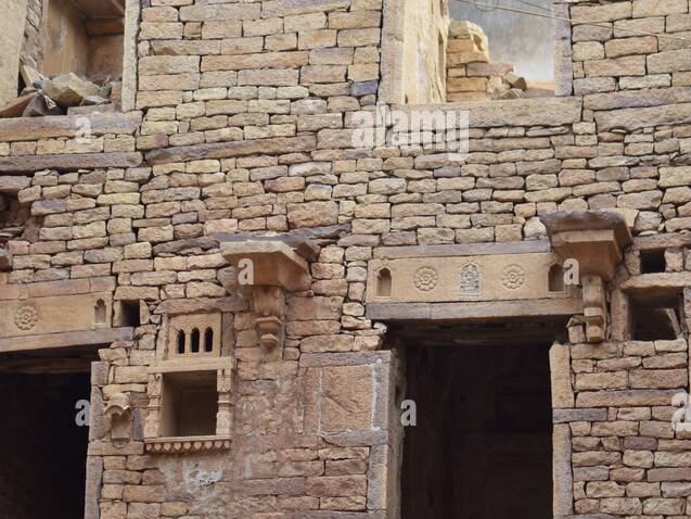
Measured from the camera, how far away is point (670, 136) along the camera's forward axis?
13.3 m

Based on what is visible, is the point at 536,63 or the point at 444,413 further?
the point at 536,63

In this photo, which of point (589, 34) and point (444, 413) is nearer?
point (589, 34)

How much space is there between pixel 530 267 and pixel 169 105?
294cm

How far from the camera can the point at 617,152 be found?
524 inches

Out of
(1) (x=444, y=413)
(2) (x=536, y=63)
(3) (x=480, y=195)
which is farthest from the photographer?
(2) (x=536, y=63)

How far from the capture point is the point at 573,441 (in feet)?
41.5

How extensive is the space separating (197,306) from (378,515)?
198 centimetres

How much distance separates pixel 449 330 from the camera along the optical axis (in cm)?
1336

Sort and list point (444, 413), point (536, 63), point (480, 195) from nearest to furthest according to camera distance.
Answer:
point (480, 195), point (444, 413), point (536, 63)

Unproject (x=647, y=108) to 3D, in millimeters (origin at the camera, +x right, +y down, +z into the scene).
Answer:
(2056, -1031, 13371)

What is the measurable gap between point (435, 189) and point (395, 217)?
1.10 feet

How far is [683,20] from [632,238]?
164cm

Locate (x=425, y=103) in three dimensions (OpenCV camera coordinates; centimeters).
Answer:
(58, -113, 1432)

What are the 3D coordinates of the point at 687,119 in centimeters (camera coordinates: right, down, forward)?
(231, -94, 1327)

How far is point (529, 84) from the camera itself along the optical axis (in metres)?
17.4

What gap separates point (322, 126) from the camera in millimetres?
13792

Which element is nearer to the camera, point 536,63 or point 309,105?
point 309,105

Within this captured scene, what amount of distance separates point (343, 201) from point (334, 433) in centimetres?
166

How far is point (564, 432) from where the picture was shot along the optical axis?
1270 centimetres

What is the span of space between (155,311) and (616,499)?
135 inches

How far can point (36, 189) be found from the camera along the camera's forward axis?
14.2 meters

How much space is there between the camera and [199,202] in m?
13.8
